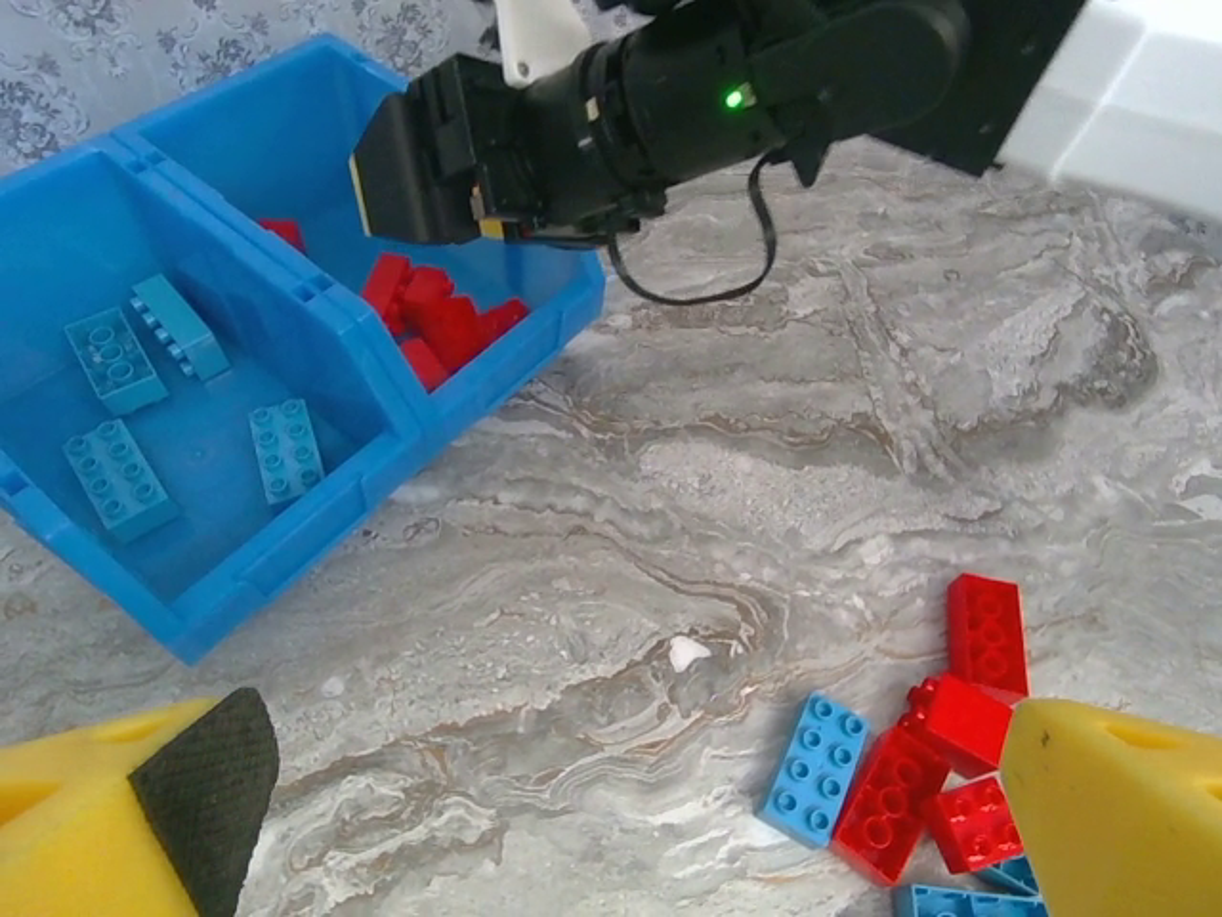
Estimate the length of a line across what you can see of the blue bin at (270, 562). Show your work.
Real size ≈ 25.1 cm
Opposite edges: (91, 138), (392, 489)
Size in the image = √((392 − 91)² + (489 − 138)²) = 462 px
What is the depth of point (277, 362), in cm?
43.5
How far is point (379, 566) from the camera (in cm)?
40.7
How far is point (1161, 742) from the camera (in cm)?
7.5
